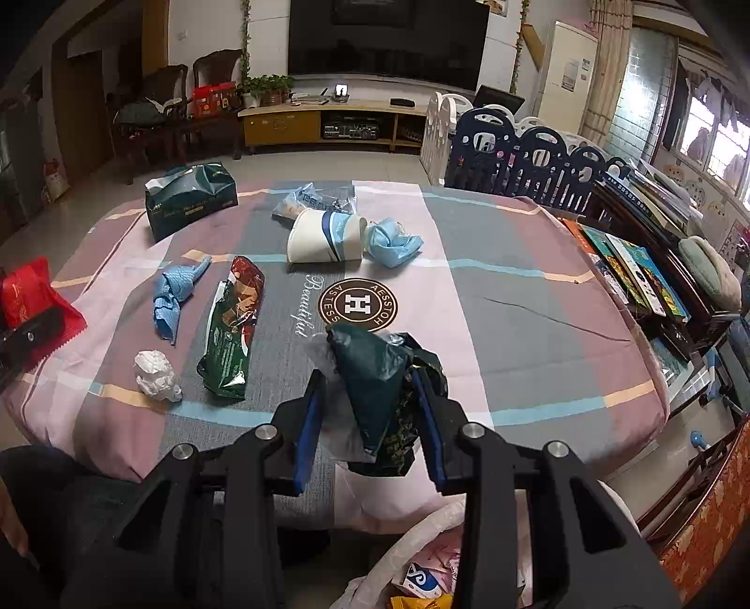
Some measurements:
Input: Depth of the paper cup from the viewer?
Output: The paper cup sits 31.9 centimetres from the camera.
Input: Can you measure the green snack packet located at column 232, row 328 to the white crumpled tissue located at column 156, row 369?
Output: Going straight from the green snack packet to the white crumpled tissue covers 8.2 centimetres.
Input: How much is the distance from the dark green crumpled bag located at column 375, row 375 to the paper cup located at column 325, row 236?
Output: The actual distance between the dark green crumpled bag and the paper cup is close to 25.2 centimetres.
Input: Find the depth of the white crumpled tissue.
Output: The camera is separated from the white crumpled tissue by 18.4 centimetres.
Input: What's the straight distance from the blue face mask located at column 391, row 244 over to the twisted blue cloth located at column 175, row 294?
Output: The straight-line distance between the blue face mask and the twisted blue cloth is 25.1 centimetres.
